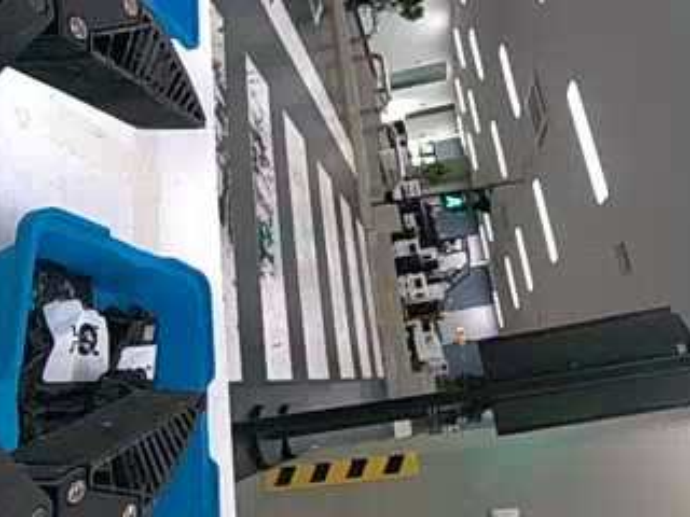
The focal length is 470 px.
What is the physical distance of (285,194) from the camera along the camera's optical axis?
3627 mm

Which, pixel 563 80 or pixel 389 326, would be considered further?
pixel 389 326

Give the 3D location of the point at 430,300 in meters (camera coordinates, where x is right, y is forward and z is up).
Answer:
(1.481, 8.045, -0.727)

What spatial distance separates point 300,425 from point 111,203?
134.1 cm

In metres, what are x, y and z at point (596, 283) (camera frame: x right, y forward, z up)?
(2.718, 4.882, -0.268)

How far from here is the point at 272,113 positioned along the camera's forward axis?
368.5 cm

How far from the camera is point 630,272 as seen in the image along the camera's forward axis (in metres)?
3.958

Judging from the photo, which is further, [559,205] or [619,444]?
[559,205]

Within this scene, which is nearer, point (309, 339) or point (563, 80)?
point (309, 339)

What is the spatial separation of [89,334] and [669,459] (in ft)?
8.016

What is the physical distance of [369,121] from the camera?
7.582m

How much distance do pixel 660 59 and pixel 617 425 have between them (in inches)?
93.00

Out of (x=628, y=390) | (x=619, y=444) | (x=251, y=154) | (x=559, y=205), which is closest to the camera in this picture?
(x=628, y=390)

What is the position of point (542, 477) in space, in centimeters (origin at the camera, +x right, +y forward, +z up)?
(91.0, 209.6, -101.1)

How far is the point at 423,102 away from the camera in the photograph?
24.839 ft

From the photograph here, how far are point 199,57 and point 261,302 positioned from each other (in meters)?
2.127

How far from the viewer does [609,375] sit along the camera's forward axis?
1.476 m

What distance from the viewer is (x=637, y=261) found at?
3793mm

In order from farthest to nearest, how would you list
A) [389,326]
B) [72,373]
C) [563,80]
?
1. [389,326]
2. [563,80]
3. [72,373]

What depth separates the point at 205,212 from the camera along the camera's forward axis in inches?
28.65

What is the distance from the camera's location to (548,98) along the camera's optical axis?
530.0 cm

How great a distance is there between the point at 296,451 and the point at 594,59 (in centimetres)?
396.3

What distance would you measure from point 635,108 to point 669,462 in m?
2.569
